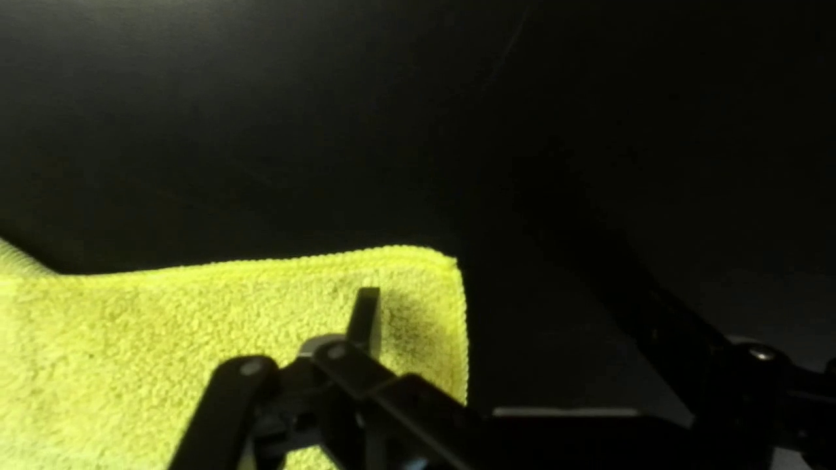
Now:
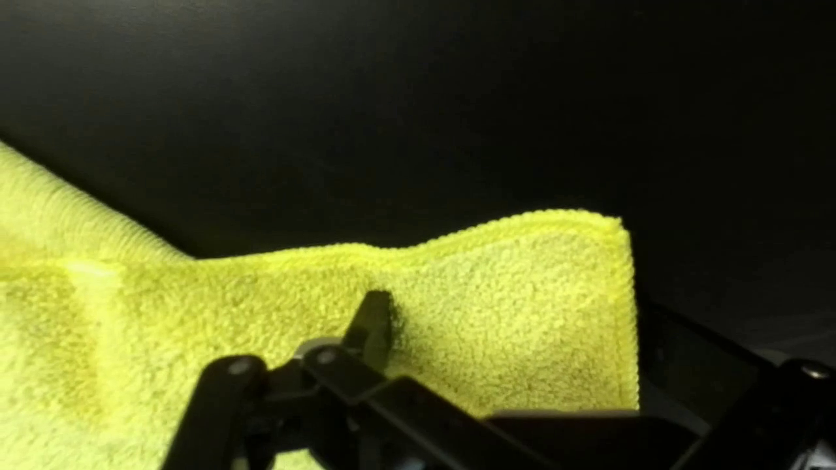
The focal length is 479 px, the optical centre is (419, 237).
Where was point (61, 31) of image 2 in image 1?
out of view
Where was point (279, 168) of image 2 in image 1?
[122, 189]
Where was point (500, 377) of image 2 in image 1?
hidden
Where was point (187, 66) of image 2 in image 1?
[32, 98]
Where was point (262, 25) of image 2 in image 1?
[96, 63]
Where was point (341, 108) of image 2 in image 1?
[171, 137]
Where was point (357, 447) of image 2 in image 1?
on the gripper
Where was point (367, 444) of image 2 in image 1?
on the gripper
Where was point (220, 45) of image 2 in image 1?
[60, 80]
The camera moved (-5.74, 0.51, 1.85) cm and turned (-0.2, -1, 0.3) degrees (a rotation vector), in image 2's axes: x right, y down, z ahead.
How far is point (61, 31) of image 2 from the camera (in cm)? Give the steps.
Same point in image 1: out of view, so can't triangulate
Estimated depth ≈ 14.6 cm
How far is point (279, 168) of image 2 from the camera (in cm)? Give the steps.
Same point in image 1: (122, 189)
Lens distortion: small
Without the rotation = (122, 189) rotated by (0.2, 1, -0.3) degrees = (133, 189)
Disparity in x = 133 - 279 = -146 px
Pixels from centre = 133 - 419 = -286 px
Depth = (focal length * move right - pixels from centre * move ahead) / disparity = (479 * (-5.74) - (-286) * 1.85) / (-146) = (-2749.46 - (-529.1)) / (-146) = -2220.36 / (-146) = 15.2 cm
